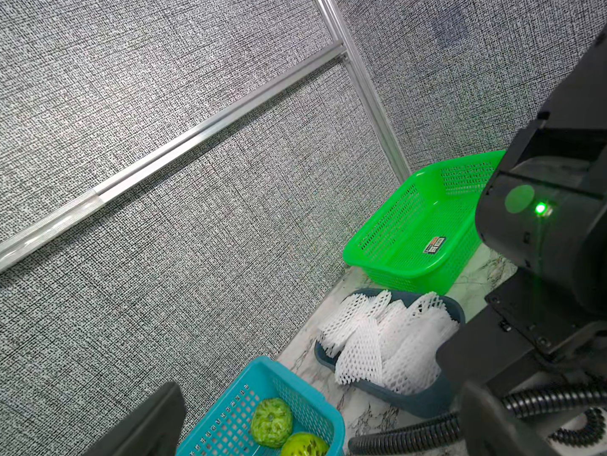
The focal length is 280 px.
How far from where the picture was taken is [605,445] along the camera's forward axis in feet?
0.56

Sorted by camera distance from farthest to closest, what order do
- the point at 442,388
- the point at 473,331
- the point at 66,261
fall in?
1. the point at 66,261
2. the point at 442,388
3. the point at 473,331

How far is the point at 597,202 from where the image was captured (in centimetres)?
10.0

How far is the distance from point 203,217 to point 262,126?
0.25 m

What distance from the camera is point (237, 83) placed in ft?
2.14

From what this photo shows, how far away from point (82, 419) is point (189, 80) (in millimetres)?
613

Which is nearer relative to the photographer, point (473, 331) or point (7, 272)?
point (473, 331)

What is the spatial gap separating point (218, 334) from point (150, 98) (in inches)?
18.35

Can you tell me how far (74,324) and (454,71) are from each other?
0.92m

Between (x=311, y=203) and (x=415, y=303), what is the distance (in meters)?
0.42

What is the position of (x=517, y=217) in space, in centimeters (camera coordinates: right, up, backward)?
(10.0, 0.4, -12.8)

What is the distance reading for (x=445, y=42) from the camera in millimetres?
658

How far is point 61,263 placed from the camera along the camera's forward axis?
48.2 cm

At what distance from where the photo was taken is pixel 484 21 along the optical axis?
587 millimetres

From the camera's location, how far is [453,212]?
26.56 inches

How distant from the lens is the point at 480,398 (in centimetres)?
8.0

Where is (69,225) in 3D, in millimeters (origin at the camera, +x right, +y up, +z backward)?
(-364, 3, -459)

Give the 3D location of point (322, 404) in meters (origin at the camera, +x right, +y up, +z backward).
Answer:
(0.024, -0.205, -0.346)

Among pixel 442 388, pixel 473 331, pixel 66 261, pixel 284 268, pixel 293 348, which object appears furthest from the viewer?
pixel 284 268

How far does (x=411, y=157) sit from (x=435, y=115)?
152mm

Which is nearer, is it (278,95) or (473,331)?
(473,331)

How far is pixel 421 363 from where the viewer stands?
0.36 metres

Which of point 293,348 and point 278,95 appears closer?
point 293,348
